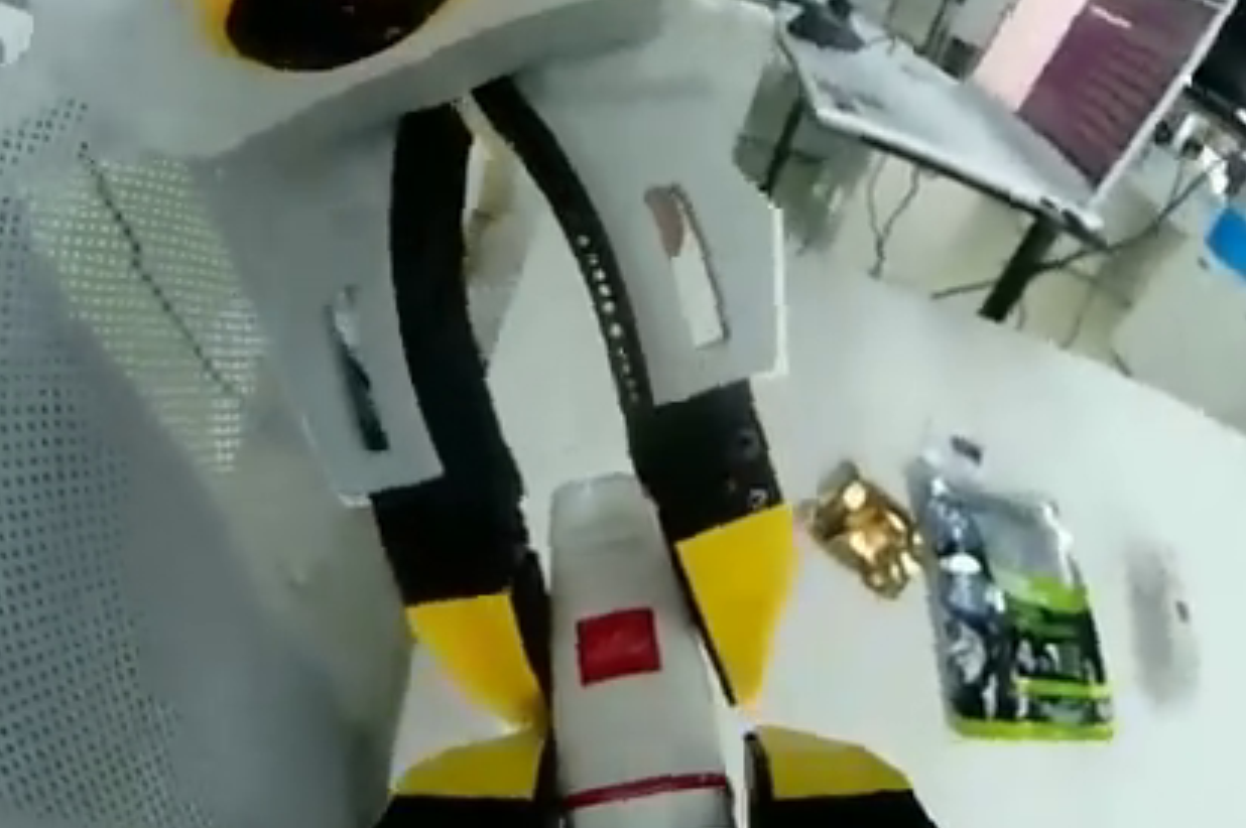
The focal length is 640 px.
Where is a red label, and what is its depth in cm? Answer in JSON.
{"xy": [621, 639], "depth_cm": 11.4}
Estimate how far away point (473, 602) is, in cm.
10.8
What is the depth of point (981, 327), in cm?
49.6
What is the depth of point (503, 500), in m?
0.11
